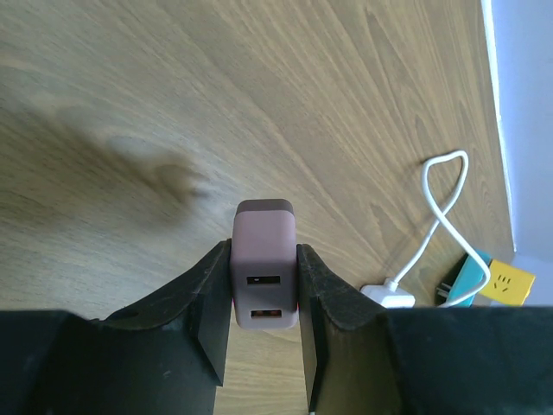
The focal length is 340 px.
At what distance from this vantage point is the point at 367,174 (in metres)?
0.292

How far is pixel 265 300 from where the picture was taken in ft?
0.446

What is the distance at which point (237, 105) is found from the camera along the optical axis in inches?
7.32

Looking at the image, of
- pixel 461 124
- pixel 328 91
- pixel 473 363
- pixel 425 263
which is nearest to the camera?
pixel 473 363

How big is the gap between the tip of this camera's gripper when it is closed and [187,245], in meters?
0.063

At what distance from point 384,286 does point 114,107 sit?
32.4 centimetres

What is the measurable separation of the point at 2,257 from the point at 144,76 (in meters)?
0.095

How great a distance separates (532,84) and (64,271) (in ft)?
1.700

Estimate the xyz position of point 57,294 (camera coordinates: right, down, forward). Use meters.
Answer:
(-0.102, 0.038, 0.154)

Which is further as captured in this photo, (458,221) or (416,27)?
(458,221)

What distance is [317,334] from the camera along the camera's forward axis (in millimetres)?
87

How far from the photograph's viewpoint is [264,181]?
0.709 feet

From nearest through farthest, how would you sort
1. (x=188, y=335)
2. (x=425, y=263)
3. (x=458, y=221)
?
(x=188, y=335) < (x=425, y=263) < (x=458, y=221)

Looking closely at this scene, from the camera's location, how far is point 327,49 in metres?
0.217

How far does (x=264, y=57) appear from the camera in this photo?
0.615ft

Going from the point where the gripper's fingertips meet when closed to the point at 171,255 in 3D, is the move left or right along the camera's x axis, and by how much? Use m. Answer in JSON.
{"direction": "left", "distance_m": 0.054}

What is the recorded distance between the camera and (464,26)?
0.325 m

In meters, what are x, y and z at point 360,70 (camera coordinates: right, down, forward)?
(0.059, -0.103, 0.244)

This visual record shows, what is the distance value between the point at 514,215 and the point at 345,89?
673 mm

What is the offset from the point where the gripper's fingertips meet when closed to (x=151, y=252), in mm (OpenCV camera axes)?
(-62, 5, 29)

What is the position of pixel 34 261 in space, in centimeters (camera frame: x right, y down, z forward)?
(-10.5, 2.1, 14.3)

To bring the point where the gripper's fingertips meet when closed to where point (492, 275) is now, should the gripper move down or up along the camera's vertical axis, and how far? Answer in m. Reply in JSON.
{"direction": "down", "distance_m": 0.082}

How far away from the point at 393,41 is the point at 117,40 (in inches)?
8.10

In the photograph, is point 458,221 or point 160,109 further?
point 458,221

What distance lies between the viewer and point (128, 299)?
178 mm

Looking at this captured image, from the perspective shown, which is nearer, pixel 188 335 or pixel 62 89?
pixel 188 335

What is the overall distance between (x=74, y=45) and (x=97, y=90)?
0.057 feet
